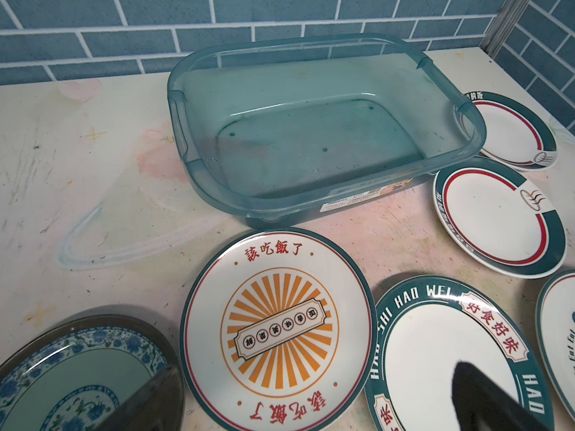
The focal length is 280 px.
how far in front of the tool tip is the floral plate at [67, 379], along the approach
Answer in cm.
Approximately 8.5 centimeters.
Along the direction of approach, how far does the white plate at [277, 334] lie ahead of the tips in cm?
12.8 centimeters.
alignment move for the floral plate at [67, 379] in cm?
Roughly 20.9 centimeters left and 13.4 centimeters down.
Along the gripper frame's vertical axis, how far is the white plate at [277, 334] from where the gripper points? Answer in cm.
Go 13.5 centimeters down.
